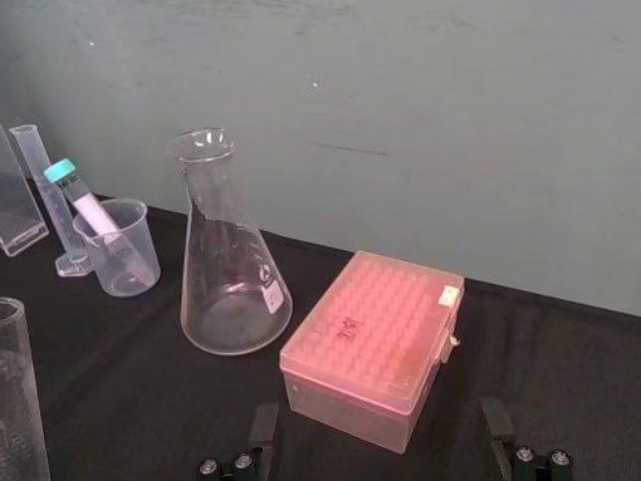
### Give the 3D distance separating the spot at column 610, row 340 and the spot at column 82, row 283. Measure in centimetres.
43.2 cm.

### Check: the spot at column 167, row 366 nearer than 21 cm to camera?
No.

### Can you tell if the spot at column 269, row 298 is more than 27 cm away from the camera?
Yes.

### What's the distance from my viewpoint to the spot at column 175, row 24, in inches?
28.1 in.

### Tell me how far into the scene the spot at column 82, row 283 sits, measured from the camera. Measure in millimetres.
442 mm.

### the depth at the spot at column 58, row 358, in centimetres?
37.1 cm.

